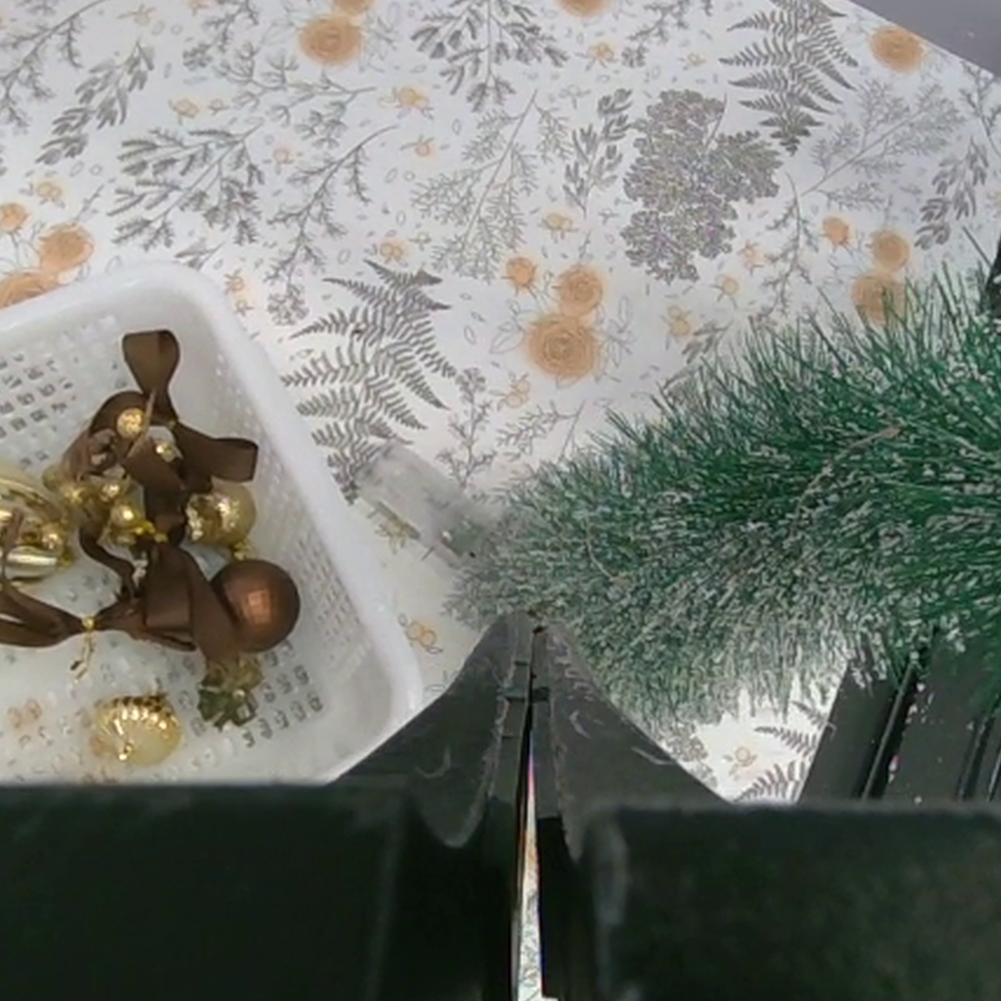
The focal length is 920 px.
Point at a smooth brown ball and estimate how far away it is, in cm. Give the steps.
Pixel: (259, 591)
Endpoints: (243, 561), (281, 642)
Apparent size = √((281 − 243)² + (642 − 561)²) = 89 px
Actual size ≈ 4.4 cm
Distance from the camera = focal length × actual size / apparent size = 920 × 4.4 / 89 = 45.5 cm
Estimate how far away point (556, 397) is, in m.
0.554
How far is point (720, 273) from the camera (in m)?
0.596
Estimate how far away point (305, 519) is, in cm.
42.0
